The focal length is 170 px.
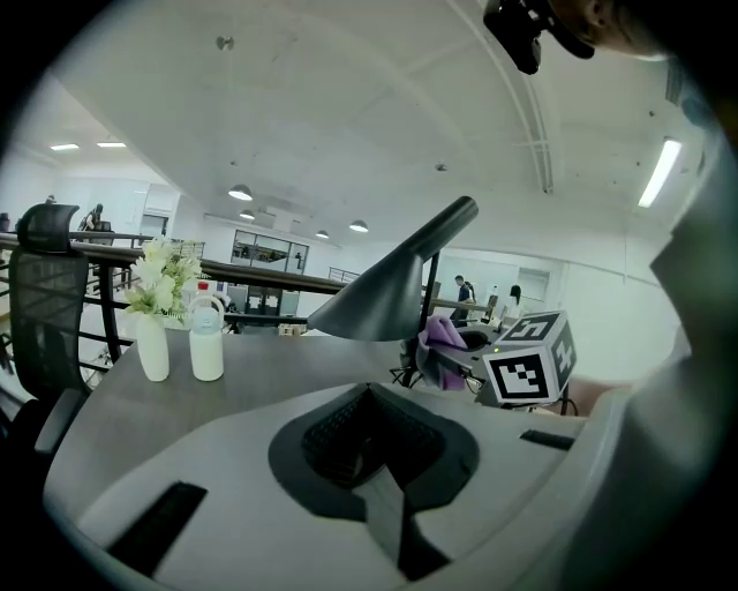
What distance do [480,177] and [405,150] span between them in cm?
156.5

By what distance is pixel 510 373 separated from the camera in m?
0.130

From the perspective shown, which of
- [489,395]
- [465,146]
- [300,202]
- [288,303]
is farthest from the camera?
[288,303]

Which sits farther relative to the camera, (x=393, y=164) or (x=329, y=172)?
(x=329, y=172)

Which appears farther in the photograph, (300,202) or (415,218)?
(300,202)

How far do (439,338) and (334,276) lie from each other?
6614mm

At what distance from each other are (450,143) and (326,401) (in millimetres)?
3489

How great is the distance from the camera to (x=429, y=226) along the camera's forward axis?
0.236m

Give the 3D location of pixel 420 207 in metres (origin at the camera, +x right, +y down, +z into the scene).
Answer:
(1.290, -2.168, 3.948)

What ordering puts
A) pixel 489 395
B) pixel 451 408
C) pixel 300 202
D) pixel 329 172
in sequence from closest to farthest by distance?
pixel 451 408 → pixel 489 395 → pixel 329 172 → pixel 300 202

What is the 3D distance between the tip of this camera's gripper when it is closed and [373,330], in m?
0.067

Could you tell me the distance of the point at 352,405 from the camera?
86 millimetres

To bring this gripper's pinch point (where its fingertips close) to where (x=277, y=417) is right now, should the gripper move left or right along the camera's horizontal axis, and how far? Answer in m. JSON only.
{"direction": "left", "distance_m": 0.049}

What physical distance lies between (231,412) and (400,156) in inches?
149.53

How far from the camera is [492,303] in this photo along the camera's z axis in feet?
9.492

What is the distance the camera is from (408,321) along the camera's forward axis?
0.193 m

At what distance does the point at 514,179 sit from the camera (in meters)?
2.359

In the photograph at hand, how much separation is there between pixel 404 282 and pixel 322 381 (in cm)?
43.7

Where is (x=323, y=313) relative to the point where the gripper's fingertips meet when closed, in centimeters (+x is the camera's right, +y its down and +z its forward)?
(-5.9, -3.2, 8.3)

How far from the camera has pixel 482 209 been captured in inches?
116.56

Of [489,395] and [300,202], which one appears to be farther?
[300,202]

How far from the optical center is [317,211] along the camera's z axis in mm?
5229

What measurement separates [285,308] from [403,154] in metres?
5.823

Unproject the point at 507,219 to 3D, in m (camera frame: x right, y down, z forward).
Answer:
(2.650, -1.416, 2.620)

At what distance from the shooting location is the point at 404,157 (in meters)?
2.689

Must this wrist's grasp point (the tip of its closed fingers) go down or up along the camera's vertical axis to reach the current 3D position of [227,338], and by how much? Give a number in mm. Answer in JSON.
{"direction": "down", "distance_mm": 113}

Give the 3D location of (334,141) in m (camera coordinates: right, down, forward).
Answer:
(-0.592, -2.716, 2.456)
